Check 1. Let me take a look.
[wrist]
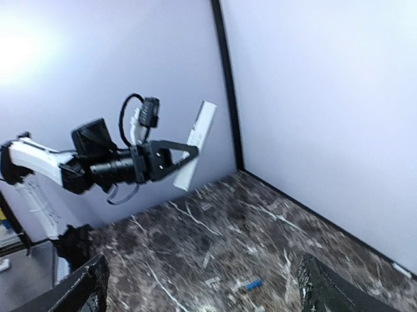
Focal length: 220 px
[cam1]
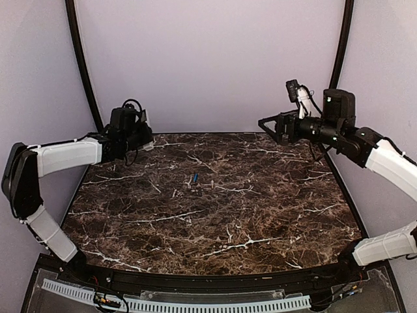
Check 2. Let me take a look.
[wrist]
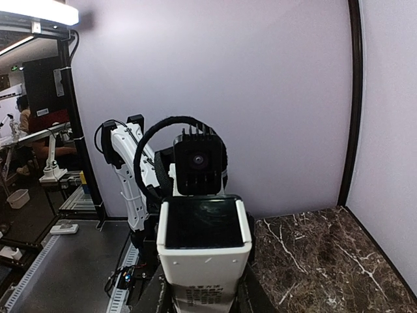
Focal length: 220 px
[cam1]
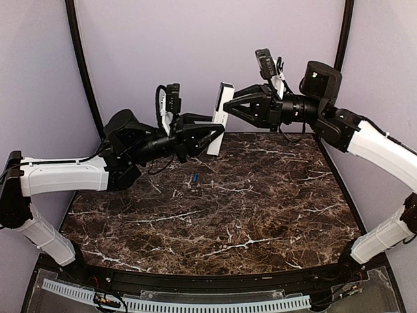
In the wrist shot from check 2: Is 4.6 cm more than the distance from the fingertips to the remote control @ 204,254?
yes
